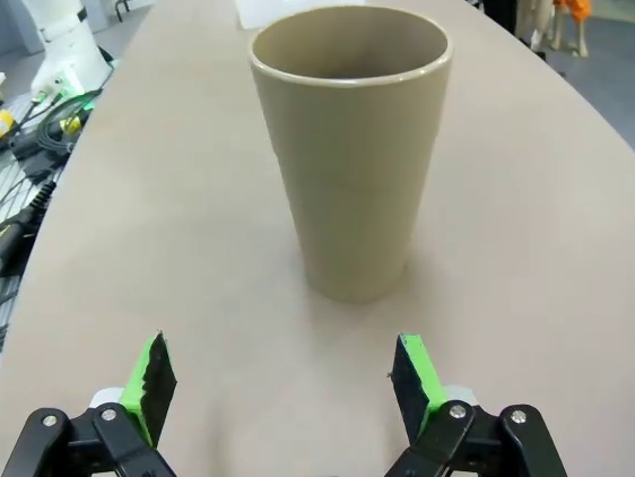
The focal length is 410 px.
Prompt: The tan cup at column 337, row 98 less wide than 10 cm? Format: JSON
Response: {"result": true}

